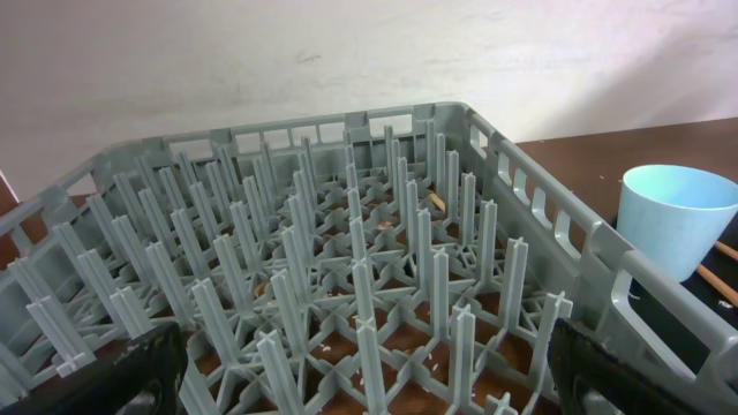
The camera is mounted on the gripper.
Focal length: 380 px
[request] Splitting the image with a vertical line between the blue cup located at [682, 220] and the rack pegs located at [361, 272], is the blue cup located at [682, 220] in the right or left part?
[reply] right
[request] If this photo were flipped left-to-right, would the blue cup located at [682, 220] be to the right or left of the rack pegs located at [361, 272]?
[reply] left
